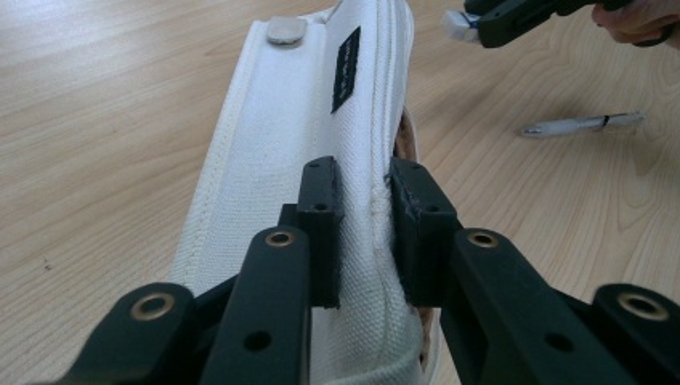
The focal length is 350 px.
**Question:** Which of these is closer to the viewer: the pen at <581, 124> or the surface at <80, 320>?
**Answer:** The surface at <80, 320>.

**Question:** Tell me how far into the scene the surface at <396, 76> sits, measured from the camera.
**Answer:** 137 millimeters.

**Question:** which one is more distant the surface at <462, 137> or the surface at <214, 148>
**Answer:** The surface at <462, 137>.

